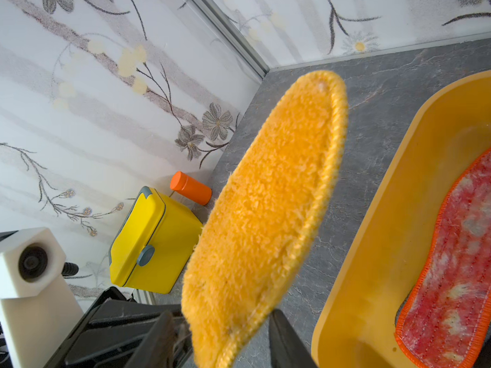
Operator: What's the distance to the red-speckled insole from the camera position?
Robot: approximately 22.3 centimeters
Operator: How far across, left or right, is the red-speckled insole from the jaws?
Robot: 25.9 centimeters right
